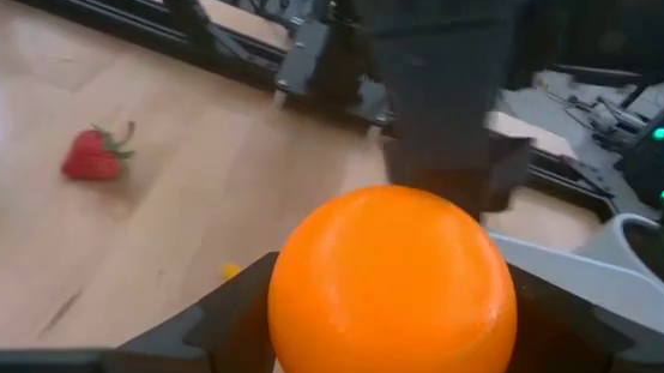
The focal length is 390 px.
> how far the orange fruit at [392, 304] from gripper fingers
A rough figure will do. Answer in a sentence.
The distance separating the orange fruit at [392, 304] from the fingertips is 42 millimetres.
